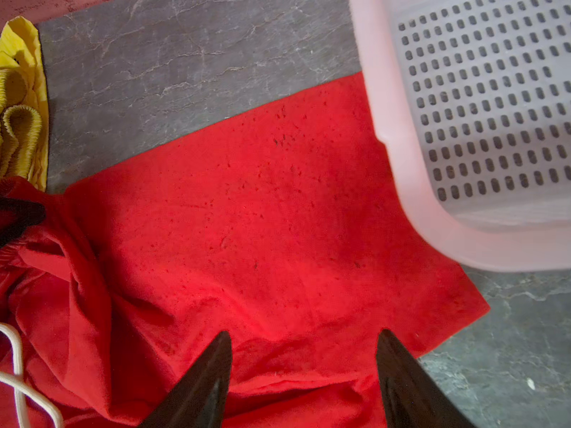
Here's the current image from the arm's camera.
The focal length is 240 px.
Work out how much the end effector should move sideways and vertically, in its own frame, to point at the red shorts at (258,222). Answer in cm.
Left: 3.5 centimetres; down: 2.3 centimetres.

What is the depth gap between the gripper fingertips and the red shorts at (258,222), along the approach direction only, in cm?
13.2 centimetres.

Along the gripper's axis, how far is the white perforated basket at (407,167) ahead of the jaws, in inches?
1.7 inches.

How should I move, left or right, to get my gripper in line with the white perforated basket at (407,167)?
Right.

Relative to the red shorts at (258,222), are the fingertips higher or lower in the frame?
Lower.

